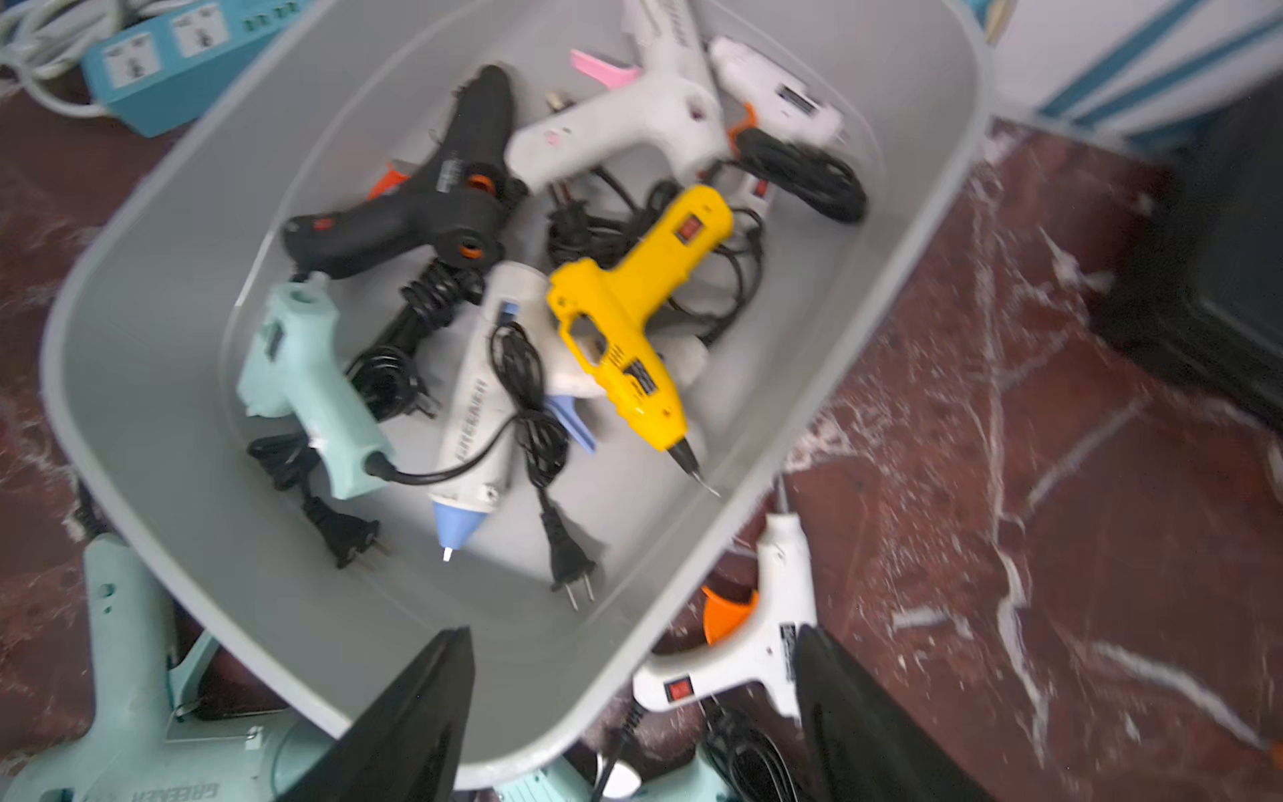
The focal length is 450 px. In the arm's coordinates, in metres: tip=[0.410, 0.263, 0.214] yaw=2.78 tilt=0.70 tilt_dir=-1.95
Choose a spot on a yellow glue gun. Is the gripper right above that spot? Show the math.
Yellow glue gun: at (603, 305)
Spot straight below the gripper: (628, 562)
Gap right in the image ≈ -0.015 m
Gap up in the image ≈ 0.127 m
Image right, in the arm's axes = (cos(yaw), sin(yaw)) = (cos(2.78), sin(2.78)) = (-0.935, 0.354)
Image up, in the arm's axes = (-sin(yaw), cos(yaw)) = (-0.354, -0.935)
Move = gap right × image right + gap up × image up = -0.015 × (-0.935, 0.354) + 0.127 × (-0.354, -0.935) = (-0.031, -0.124) m
New position = tip + move = (0.410, 0.263) + (-0.031, -0.124) = (0.379, 0.139) m
Distance to move = √((-0.031)² + (-0.124)²) = 0.128 m
Lined up (within 0.02 m)? 0.128 ≥ 0.02, so no
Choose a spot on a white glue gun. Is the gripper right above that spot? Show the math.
White glue gun: at (665, 109)
Spot straight below the gripper: (628, 562)
Gap right in the image ≈ 0.021 m
Gap up in the image ≈ 0.258 m
Image right, in the arm's axes = (cos(yaw), sin(yaw)) = (cos(2.78), sin(2.78)) = (-0.935, 0.354)
Image up, in the arm's axes = (-sin(yaw), cos(yaw)) = (-0.354, -0.935)
Move = gap right × image right + gap up × image up = 0.021 × (-0.935, 0.354) + 0.258 × (-0.354, -0.935) = (-0.111, -0.234) m
New position = tip + move = (0.410, 0.263) + (-0.111, -0.234) = (0.299, 0.029) m
Distance to move = √((-0.111)² + (-0.234)²) = 0.259 m
Lined up (within 0.02 m)? 0.259 ≥ 0.02, so no
